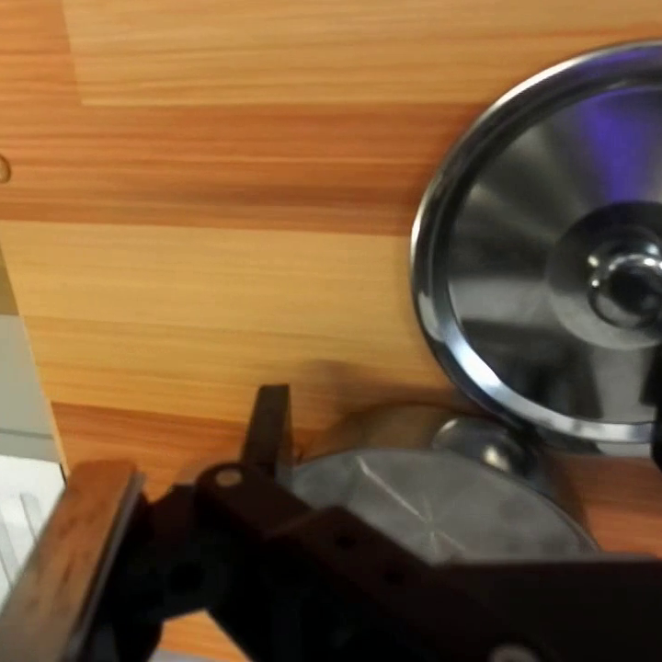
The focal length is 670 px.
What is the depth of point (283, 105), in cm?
15.7
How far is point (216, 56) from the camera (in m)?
0.156
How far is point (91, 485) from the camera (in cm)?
10.9
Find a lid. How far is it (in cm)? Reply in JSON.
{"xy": [654, 231], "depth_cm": 14.8}
